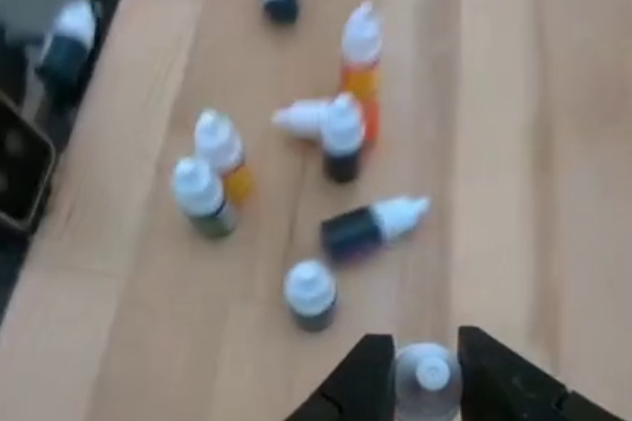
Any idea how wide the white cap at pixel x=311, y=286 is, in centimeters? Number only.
1.8
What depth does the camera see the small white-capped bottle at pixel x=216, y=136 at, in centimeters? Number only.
19.7
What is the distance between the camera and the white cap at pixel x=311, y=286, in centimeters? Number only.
17.8
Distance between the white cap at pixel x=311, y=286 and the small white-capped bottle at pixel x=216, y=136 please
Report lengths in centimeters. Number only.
7.2
